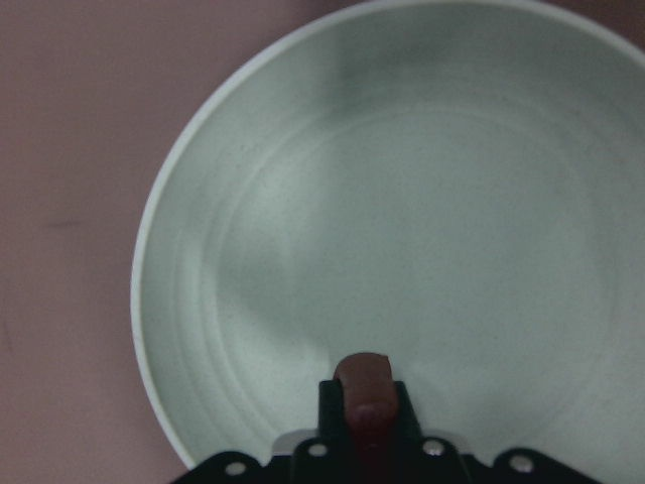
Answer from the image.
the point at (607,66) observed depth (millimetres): 137
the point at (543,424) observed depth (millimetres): 180
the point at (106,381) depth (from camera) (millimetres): 187
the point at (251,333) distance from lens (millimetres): 176
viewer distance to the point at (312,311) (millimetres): 175
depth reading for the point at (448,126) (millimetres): 161
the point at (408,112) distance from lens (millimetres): 160
